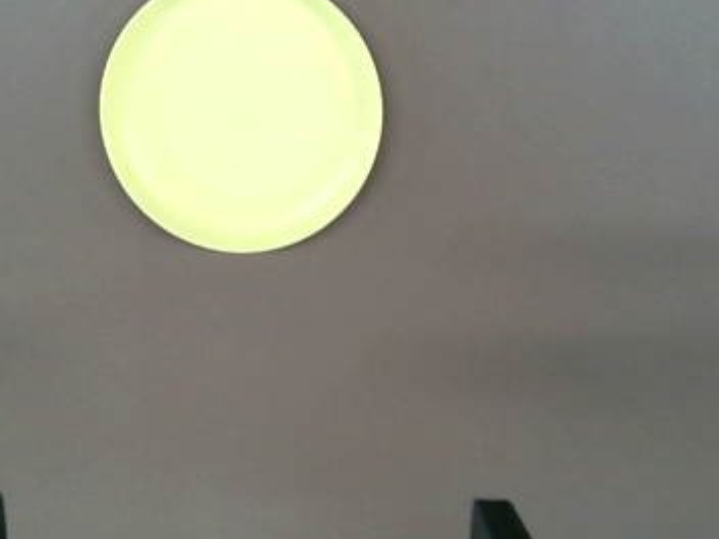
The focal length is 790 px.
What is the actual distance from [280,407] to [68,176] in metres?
0.223

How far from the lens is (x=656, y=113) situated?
53.7 centimetres

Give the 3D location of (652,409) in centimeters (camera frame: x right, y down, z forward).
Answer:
(21.1, 10.1, 59.5)

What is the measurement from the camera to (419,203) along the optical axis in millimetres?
544

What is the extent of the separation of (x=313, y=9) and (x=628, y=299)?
0.970 ft

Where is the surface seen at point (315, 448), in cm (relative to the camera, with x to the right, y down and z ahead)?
(-3.3, 13.1, 58.9)

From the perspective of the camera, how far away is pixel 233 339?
563mm

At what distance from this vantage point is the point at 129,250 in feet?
1.773

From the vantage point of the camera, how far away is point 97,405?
1.871ft

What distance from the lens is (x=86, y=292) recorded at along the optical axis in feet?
1.794

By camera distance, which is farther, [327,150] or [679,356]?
[679,356]

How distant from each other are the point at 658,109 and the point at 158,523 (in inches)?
18.36

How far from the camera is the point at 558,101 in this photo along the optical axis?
20.89 inches

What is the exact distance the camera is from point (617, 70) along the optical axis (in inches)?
20.77

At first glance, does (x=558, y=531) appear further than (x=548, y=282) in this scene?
Yes

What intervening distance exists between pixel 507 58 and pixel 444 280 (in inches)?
6.15

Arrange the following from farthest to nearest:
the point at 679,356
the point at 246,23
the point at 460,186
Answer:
the point at 679,356
the point at 460,186
the point at 246,23

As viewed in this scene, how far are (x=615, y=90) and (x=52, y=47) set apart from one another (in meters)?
0.374

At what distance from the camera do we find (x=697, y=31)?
1.719 feet

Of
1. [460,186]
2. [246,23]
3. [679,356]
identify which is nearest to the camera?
[246,23]

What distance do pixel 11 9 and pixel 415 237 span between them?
31.0 cm

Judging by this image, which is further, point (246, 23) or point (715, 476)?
point (715, 476)

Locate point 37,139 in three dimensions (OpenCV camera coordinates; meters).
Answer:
(-0.218, -0.088, 0.516)
